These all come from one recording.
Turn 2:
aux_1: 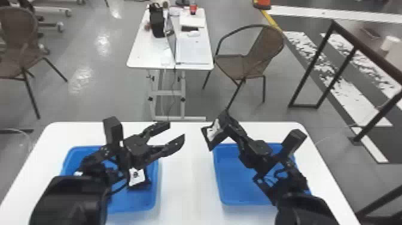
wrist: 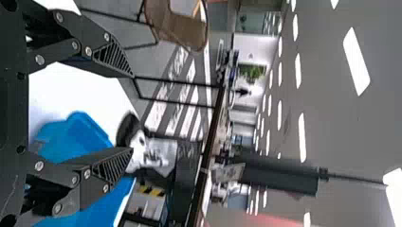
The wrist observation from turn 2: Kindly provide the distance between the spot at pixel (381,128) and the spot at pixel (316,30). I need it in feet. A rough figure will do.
Approx. 12 feet
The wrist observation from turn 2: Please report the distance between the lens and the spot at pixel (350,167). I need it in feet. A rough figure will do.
Approx. 9 feet
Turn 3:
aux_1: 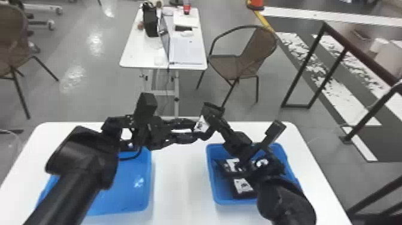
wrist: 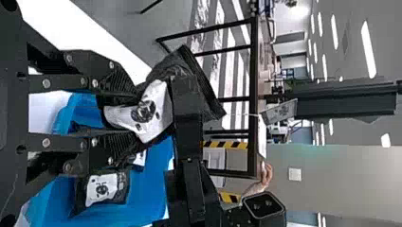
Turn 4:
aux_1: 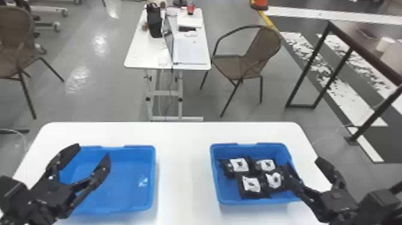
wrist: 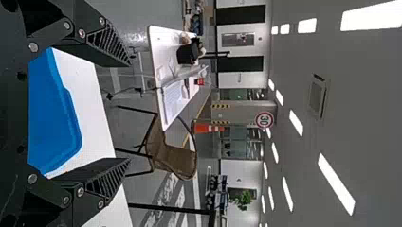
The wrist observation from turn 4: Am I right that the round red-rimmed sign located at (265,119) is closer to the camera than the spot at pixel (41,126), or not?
No
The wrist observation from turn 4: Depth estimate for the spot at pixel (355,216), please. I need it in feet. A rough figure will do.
Approx. 9 feet
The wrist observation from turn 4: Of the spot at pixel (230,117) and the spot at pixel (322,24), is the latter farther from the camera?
No
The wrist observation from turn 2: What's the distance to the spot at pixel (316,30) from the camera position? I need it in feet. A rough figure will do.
Approx. 17 feet
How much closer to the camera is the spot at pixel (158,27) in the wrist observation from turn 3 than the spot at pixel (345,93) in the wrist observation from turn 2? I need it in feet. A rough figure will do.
4 feet
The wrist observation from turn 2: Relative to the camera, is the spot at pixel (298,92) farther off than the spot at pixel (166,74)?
Yes
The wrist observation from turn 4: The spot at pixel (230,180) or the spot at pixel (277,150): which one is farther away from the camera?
The spot at pixel (230,180)
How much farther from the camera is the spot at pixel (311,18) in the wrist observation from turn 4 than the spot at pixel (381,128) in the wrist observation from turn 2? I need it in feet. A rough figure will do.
7 feet
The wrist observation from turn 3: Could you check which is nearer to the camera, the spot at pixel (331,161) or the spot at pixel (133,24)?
The spot at pixel (133,24)
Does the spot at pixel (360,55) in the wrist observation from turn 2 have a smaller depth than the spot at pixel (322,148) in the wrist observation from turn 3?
No
